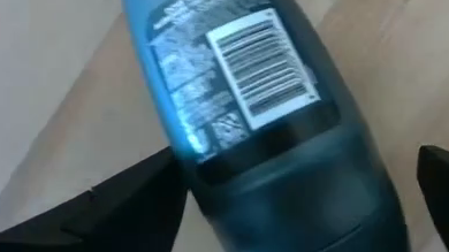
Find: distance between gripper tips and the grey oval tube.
0.048 m from the fingertips.
